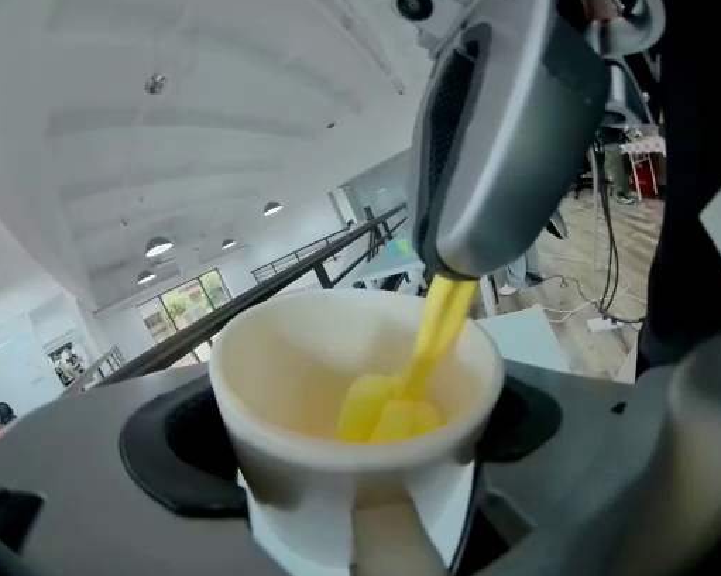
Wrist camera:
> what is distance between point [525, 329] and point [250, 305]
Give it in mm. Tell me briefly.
The vector from point [525, 329] to point [250, 305] has a length of 910mm.
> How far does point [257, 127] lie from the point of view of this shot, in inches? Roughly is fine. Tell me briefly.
From the viewpoint of this photo, point [257, 127] is 119in away.
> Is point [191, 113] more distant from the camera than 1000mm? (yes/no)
yes
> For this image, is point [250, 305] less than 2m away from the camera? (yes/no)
yes
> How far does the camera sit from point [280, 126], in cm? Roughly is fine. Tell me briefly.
Relative to the camera, point [280, 126] sits at a depth of 334cm.
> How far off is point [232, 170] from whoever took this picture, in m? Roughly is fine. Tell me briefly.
Point [232, 170] is at a depth of 3.89m.
